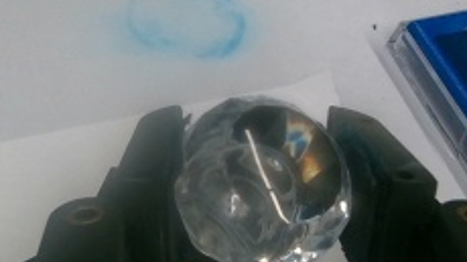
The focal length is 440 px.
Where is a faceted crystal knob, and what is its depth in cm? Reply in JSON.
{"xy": [262, 187], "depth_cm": 8.7}
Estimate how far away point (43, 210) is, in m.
0.14
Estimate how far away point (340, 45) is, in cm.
18.8
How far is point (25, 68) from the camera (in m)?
0.16
